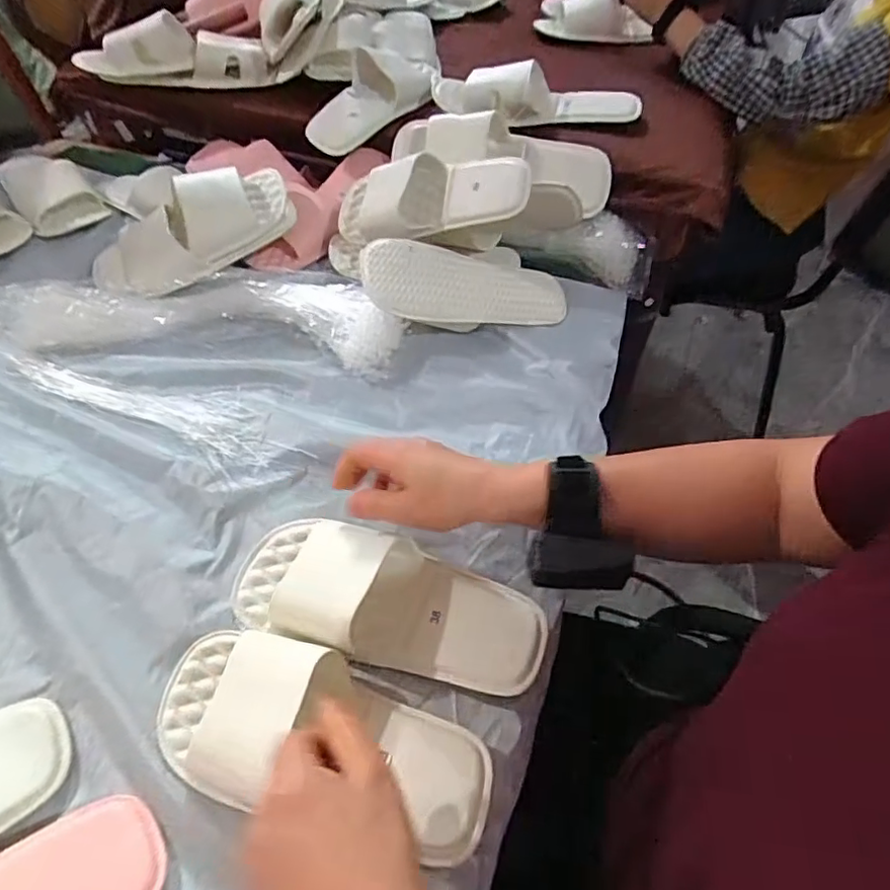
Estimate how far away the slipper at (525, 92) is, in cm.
77.2
